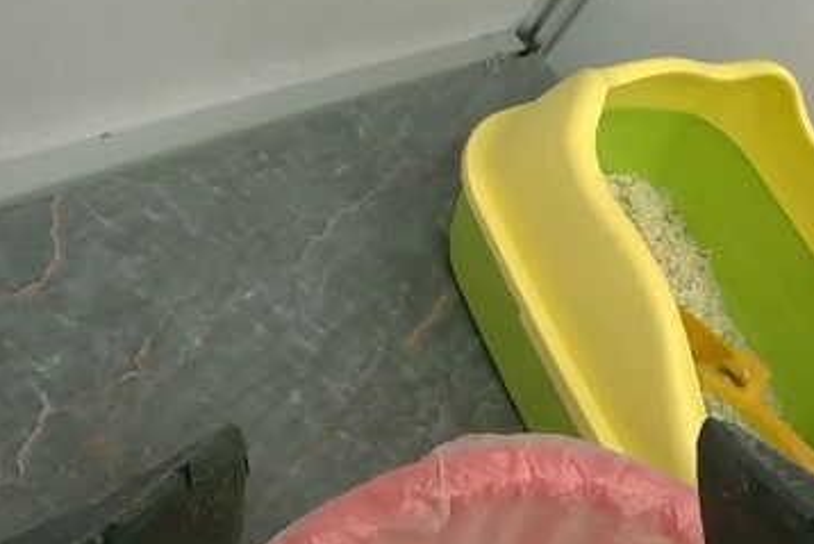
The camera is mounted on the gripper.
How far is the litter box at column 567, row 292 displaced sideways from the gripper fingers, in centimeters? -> Right: 4.9 cm
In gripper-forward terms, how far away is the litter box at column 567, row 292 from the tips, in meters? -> 0.243 m
